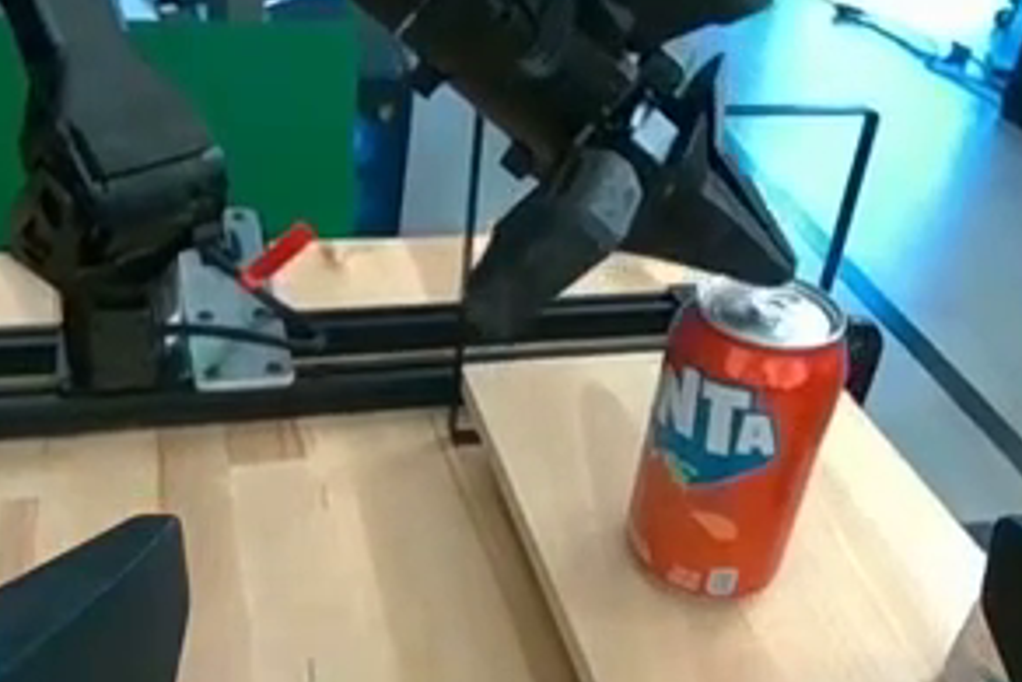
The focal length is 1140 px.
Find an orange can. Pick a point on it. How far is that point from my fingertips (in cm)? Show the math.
Where the fingertips would meet: pixel (617, 576), depth ~ 10.9 cm
Orange can: pixel (761, 337), depth ~ 39.7 cm
Ahead = object depth - fingertip depth = 39.7 - 10.9 = 28.8 cm
Right of the fingertips ~ 7.8 cm
Down from the fingertips ~ -3.4 cm
Total distance = sqrt(ahead**2 + right**2 + down**2) = sqrt(28.8**2 + 7.8**2 + (-3.4)**2) = 30.0 cm
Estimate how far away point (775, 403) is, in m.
0.402
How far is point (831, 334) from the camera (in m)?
0.404
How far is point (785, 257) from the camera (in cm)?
39.9
